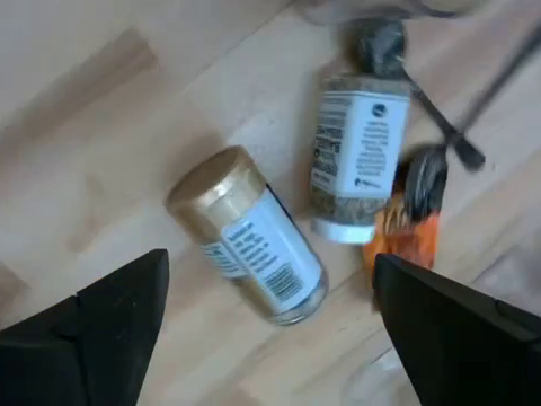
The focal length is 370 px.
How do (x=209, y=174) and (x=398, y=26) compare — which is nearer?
(x=209, y=174)

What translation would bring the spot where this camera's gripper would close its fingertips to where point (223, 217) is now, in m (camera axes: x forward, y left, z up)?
(0.089, 0.027, 0.012)

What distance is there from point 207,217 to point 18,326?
5.47 inches

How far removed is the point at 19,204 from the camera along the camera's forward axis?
0.690 ft

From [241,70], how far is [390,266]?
0.583 ft

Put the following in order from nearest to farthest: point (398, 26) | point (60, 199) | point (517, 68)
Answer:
point (60, 199), point (398, 26), point (517, 68)

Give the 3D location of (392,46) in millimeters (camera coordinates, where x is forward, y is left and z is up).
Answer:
(247, -79, 102)

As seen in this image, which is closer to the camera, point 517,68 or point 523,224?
point 517,68

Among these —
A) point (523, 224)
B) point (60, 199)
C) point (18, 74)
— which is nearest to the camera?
point (18, 74)

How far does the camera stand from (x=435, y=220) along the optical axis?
0.303m

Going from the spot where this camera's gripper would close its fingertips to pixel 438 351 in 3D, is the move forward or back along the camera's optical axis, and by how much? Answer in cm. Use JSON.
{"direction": "back", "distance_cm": 3.0}

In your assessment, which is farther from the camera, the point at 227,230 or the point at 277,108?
the point at 277,108

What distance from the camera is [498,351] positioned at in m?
0.064

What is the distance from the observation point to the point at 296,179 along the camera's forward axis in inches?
10.68

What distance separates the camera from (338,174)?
0.235m

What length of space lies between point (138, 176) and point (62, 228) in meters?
0.058

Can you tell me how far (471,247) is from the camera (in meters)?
0.353

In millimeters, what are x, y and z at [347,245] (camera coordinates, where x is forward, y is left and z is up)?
(304, -62, -35)

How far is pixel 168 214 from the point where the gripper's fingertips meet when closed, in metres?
0.153

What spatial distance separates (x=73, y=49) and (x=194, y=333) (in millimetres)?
212

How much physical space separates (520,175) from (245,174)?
0.277 meters

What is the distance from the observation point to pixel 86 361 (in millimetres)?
58

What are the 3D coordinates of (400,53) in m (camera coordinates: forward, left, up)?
(0.254, -0.087, 0.101)

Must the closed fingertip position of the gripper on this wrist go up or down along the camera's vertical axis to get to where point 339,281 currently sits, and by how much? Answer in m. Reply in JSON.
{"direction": "down", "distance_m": 0.046}

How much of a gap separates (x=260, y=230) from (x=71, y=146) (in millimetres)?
125

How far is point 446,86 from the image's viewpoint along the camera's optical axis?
11.50 inches

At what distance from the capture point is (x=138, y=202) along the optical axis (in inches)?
9.27
